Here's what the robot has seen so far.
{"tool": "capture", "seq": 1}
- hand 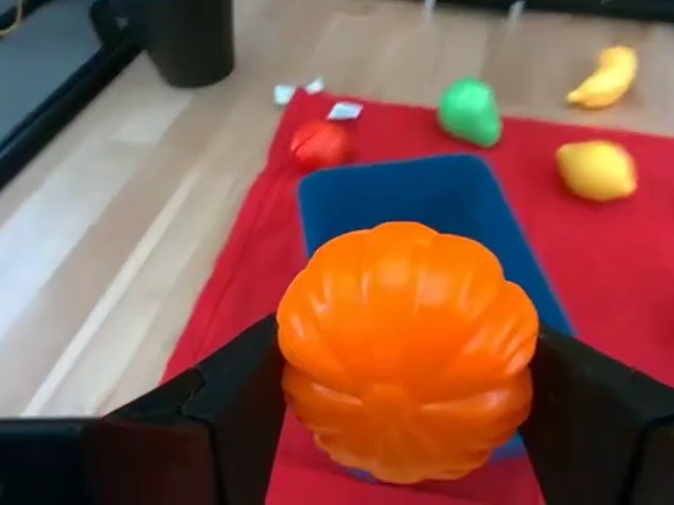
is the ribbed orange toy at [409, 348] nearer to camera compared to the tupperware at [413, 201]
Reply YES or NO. YES
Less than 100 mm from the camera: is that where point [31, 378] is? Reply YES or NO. NO
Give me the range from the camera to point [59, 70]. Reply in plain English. It's about 2073 mm away.
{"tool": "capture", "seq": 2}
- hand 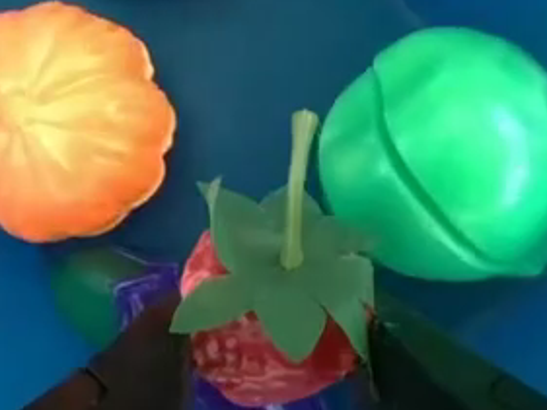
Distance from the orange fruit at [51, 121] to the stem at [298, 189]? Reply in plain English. That's roughly 52 mm.
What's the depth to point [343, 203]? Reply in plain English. Somewhere near 125 mm.
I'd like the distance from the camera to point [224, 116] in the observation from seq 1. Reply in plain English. Roughly 443 mm.
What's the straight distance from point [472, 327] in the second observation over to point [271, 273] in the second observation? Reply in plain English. About 76 mm.
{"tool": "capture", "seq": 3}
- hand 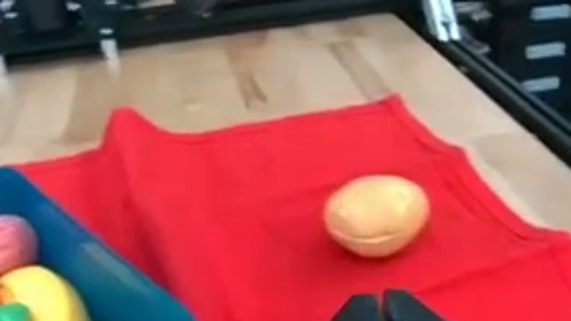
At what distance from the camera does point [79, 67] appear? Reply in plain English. 655 mm.
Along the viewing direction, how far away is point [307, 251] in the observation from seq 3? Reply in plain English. 358 mm.
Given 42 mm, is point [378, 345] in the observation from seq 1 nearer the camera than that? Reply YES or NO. NO
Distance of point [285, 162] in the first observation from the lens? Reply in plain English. Depth: 390 mm.
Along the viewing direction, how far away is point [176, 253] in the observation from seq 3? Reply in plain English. The camera is 368 mm from point [176, 253] in the observation from seq 3.
